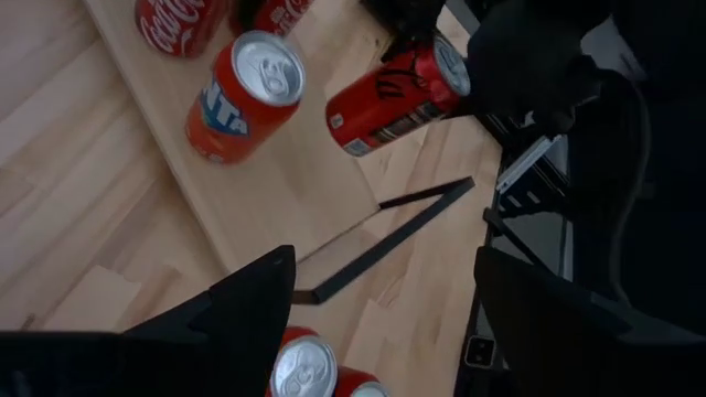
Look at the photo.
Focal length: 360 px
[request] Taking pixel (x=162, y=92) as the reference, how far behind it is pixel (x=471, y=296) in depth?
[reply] ~0.256 m
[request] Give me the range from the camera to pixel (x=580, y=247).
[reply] ~2.199 m
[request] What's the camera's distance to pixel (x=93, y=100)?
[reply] ~0.321 m
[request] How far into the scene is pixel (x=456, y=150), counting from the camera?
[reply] ~0.643 m
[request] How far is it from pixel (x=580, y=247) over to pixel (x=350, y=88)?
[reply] ~2.382 m
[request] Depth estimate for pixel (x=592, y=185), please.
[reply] ~0.779 m
